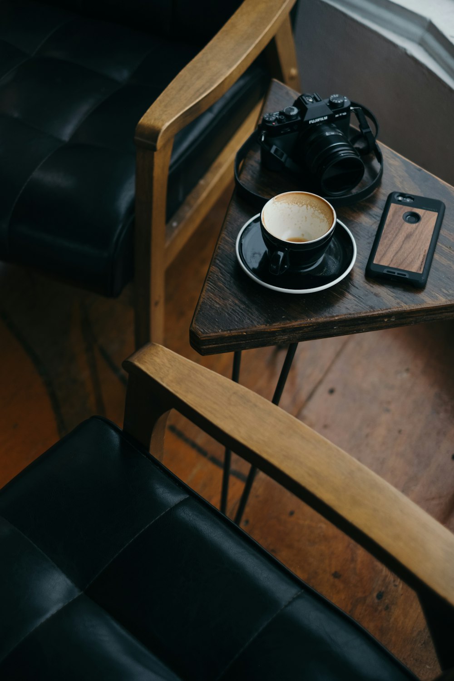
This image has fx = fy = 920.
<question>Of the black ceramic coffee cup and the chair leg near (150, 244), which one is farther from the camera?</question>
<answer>chair leg</answer>
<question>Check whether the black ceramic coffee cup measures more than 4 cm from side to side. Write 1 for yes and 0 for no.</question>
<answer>1</answer>
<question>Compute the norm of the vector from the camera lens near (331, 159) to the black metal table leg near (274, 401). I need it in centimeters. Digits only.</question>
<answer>29.8</answer>
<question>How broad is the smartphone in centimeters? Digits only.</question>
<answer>7.1</answer>
